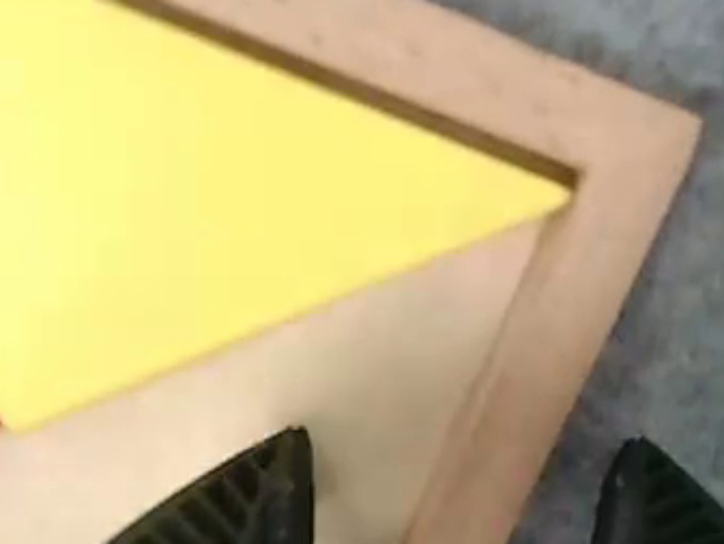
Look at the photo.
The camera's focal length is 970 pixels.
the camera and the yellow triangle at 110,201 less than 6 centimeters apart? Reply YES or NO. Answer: NO
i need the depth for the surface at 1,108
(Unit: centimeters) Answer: 11.0 centimeters
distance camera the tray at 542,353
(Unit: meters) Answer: 0.117 meters
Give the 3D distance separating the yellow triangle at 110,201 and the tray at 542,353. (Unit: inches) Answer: 2.1 inches
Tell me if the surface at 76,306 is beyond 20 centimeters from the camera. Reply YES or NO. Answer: NO
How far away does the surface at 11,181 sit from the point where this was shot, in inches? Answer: 4.4 inches
